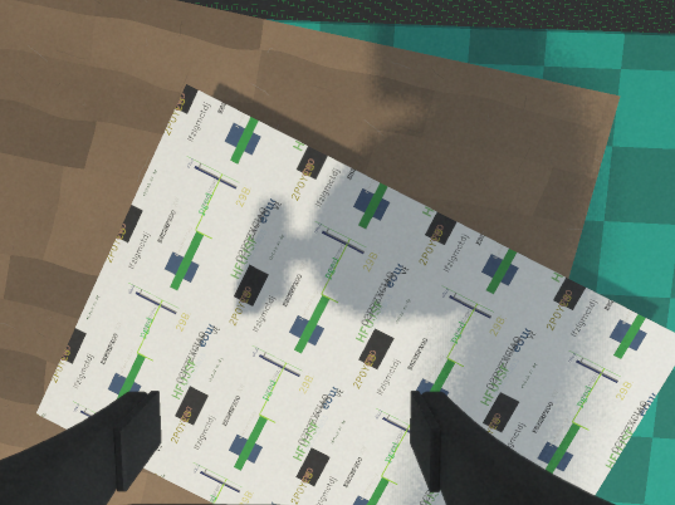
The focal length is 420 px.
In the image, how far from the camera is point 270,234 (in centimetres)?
17.0

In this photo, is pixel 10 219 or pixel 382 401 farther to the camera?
pixel 10 219

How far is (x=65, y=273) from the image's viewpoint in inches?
7.81

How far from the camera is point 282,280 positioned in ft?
0.56

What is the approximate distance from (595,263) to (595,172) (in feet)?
0.14

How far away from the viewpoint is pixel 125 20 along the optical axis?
0.633 feet

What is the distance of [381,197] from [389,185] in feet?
0.10

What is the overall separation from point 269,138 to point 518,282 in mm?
115

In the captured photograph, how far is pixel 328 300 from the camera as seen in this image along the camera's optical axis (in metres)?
0.17

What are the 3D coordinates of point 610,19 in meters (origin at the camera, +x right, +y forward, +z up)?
(0.506, 0.822, 0.433)

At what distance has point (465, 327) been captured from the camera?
0.566ft

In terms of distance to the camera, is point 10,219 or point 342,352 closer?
point 342,352

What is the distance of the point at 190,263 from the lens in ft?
0.56

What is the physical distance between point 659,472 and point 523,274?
133 millimetres

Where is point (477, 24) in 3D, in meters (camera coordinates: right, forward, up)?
(0.261, 0.819, 0.429)

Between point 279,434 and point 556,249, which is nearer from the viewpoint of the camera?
point 279,434

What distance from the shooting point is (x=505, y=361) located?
17.4 centimetres

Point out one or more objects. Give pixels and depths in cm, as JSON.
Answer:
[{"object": "book", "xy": [338, 332], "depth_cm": 17.2}]
